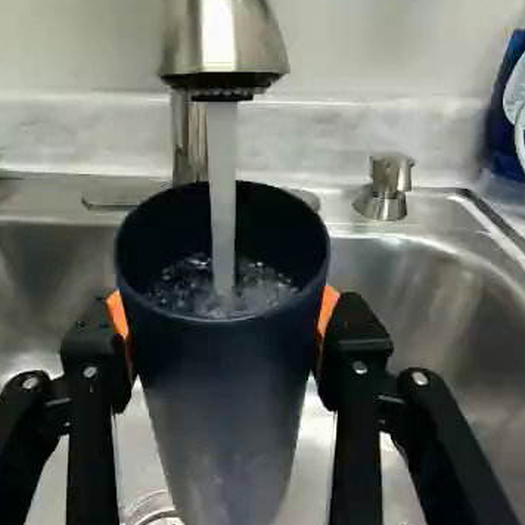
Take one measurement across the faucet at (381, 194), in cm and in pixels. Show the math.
Actual size ≈ 6.8 cm
Endpoints: (377, 220), (389, 152)
Size in the image = √((389 − 377)² + (220 − 152)²) = 69 px
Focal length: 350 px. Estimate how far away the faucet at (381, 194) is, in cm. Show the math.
Depth = focal length × actual size ÷ size in the image = 350 × 6.8 ÷ 69 = 34.5 cm
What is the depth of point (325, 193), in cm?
40.7
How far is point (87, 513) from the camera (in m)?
0.083
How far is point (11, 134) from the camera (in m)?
0.458
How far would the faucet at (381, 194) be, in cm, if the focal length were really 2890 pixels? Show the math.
Depth = focal length × actual size ÷ size in the image = 2890 × 6.8 ÷ 69 = 284.8 cm
